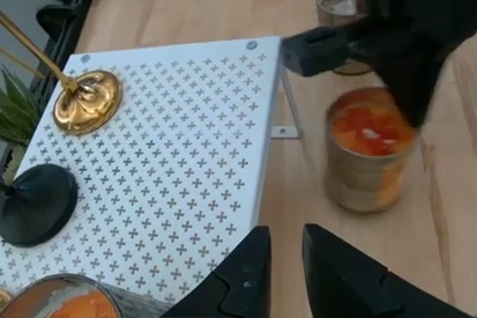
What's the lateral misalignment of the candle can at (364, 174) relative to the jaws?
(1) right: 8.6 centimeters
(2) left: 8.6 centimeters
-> (1)
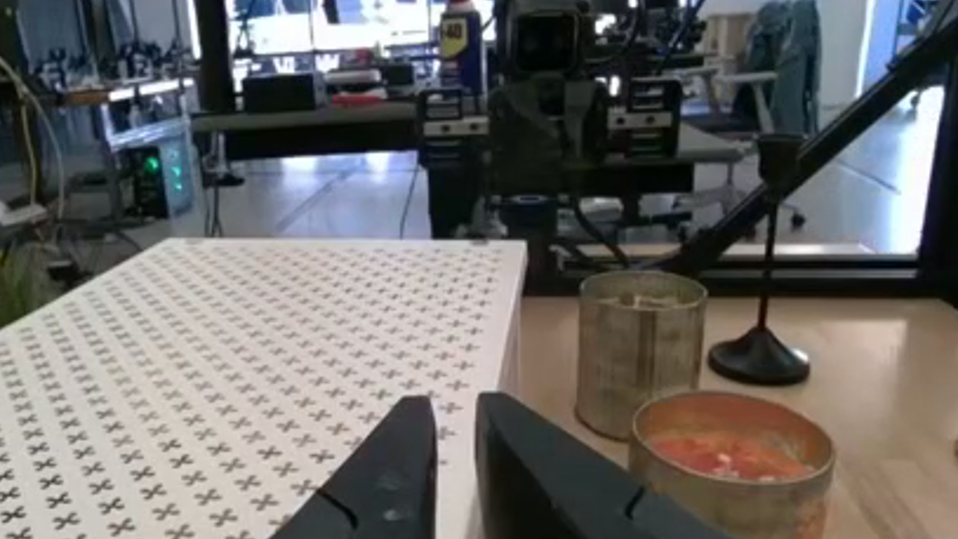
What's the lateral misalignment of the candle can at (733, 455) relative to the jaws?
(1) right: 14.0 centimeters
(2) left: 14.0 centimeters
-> (1)
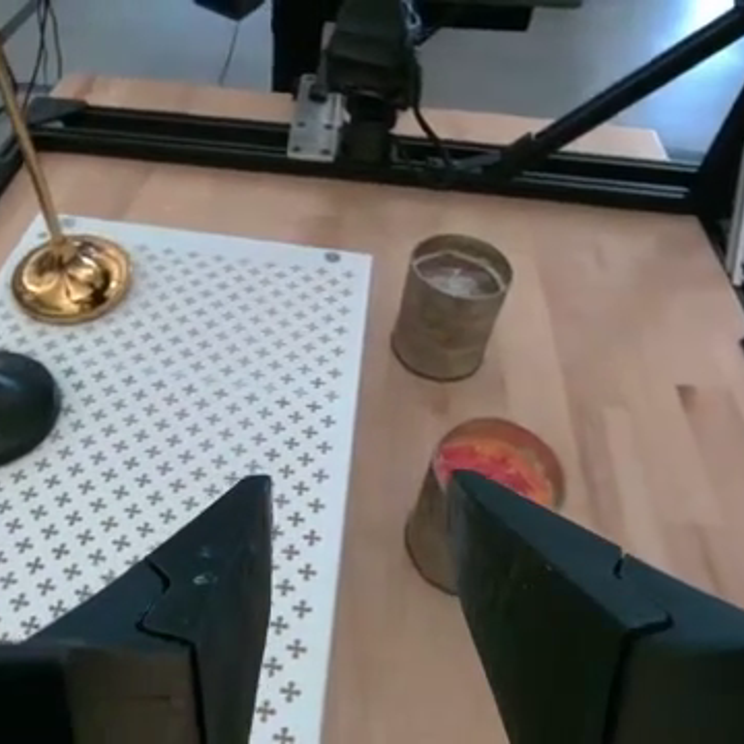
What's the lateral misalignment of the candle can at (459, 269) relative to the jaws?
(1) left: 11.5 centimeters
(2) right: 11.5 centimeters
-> (2)
